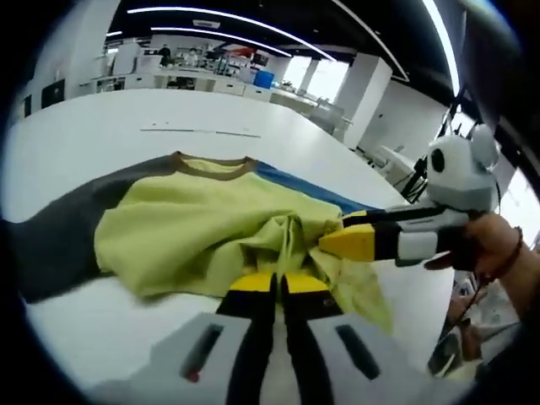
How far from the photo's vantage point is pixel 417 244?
0.099 metres

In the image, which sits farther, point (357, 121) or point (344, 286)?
point (357, 121)

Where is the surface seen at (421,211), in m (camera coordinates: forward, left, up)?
(0.134, -0.144, -0.013)

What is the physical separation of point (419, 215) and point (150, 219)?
0.270m

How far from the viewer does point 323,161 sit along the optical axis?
0.454 metres

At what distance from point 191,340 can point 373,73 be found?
476.8 cm

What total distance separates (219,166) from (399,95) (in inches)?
216.25

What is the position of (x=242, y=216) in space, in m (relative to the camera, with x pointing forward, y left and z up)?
(0.159, 0.031, -0.016)

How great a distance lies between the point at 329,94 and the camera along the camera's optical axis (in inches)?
187.31

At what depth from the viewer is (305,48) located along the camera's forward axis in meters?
4.883

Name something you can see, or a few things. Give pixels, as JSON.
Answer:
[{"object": "white worktop", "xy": [102, 139]}]

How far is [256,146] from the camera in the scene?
384mm

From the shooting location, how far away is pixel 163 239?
0.446ft

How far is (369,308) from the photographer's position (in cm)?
14.6

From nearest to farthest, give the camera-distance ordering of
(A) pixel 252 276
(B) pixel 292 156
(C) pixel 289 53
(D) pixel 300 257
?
1. (A) pixel 252 276
2. (D) pixel 300 257
3. (B) pixel 292 156
4. (C) pixel 289 53

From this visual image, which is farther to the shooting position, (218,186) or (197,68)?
(197,68)

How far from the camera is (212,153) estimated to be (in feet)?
0.974

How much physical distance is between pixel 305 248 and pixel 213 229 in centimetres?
8.2
